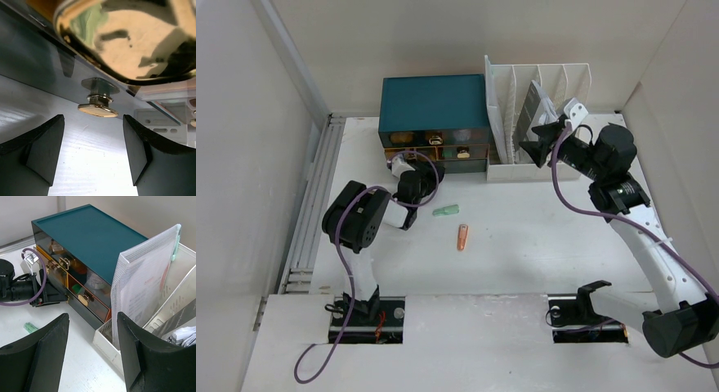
Looking at this frame, how far are the fingertips from the small gold knob at x=97, y=107? Answer in a sentence.
The gap between the jaw tips and the small gold knob at x=97, y=107 is about 0.021m.
